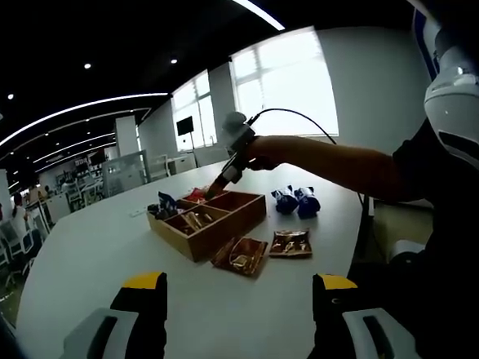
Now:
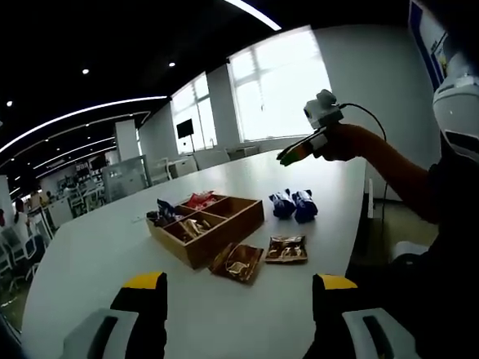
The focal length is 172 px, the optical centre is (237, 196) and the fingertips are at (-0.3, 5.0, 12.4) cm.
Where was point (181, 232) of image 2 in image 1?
[183, 225]
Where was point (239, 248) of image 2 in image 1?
[243, 242]
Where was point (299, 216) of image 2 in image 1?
[301, 212]
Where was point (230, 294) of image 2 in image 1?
[233, 288]
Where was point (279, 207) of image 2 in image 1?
[282, 202]
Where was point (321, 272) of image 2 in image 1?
[322, 271]
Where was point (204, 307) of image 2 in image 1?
[207, 301]
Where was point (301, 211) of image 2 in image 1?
[304, 207]
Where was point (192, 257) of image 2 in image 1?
[195, 250]
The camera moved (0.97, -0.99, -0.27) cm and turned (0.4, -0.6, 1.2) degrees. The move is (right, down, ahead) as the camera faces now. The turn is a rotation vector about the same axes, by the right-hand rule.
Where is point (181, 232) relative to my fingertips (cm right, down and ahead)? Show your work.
In image 1: (183, 225)
Lens distortion: small
Without the rotation = (183, 225) rotated by (-0.4, 0.6, -1.2) degrees = (186, 227)
Shift in x = 186 - 181 = 5 px, too small to triangulate
Estimated depth ≈ 34.0 cm
Right of the camera ≈ -11.7 cm
Down from the camera ≈ 7.6 cm
From the fingertips = (right, down, depth) - fingertips = (-11.7, 7.6, 34.0) - (-0.3, 5.0, 12.4) = (-11.4, 2.6, 21.6) cm
Would the fingertips close on that exact spot? no
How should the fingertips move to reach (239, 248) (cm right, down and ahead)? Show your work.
In image 1: (243, 242)
Lens distortion: small
Without the rotation = (243, 242) rotated by (-0.4, 0.6, -1.2) degrees = (246, 243)
Shift in x = 246 - 239 = 7 px, too small to triangulate
Estimated depth ≈ 25.7 cm
Right of the camera ≈ 0.3 cm
Down from the camera ≈ 8.1 cm
From the fingertips = (right, down, depth) - fingertips = (0.3, 8.1, 25.7) - (-0.3, 5.0, 12.4) = (0.6, 3.1, 13.3) cm
Would the fingertips close on that exact spot? no
